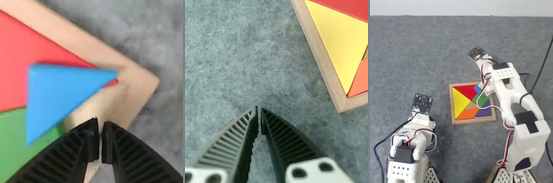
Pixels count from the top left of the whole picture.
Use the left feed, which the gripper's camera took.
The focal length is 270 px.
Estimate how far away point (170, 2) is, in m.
0.119
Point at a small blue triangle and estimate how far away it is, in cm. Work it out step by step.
Position in the image: (59, 96)
Opposite edges: (38, 63), (73, 110)
Size in pixels = √((73 - 38)² + (110 - 63)²) = 59 px
Real size ≈ 2.5 cm
Depth = focal length × real size / size in pixels = 270 × 2.5 / 59 = 11.4 cm
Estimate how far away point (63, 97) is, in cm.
11.6
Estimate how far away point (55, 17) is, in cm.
11.0
